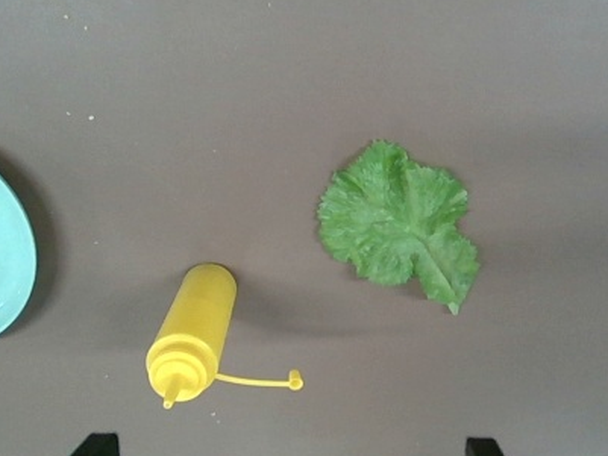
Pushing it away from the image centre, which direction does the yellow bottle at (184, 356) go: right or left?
left
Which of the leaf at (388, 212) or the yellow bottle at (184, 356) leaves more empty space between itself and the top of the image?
the yellow bottle
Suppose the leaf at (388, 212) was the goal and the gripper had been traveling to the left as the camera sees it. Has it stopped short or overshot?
overshot
